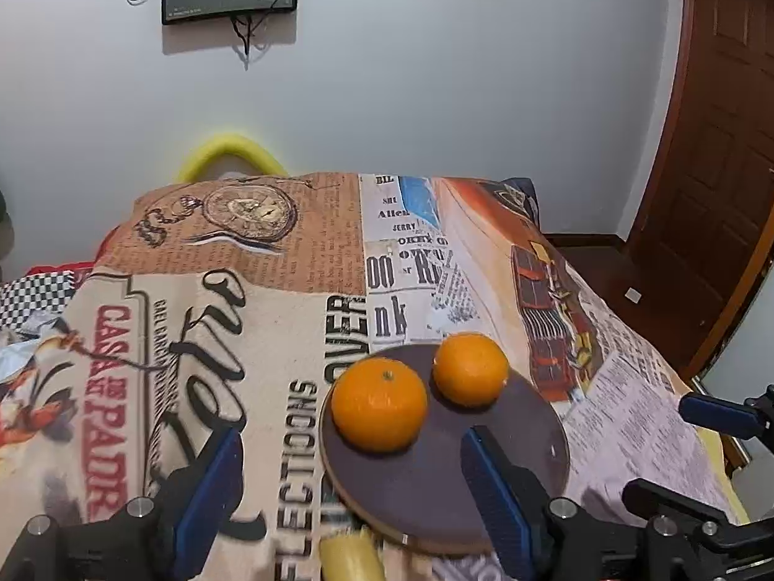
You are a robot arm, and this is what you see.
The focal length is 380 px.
Prompt: If the left half of the photo were blacked out, could you still see the part of the printed newspaper-style cloth at <227, 306>? Format: JSON
Response: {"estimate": "no"}

Prompt: Which image half, left or right, should the arm drop a lid in so it shares a side with the part of the printed newspaper-style cloth at <227, 306>? Format: JSON
Response: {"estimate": "left"}

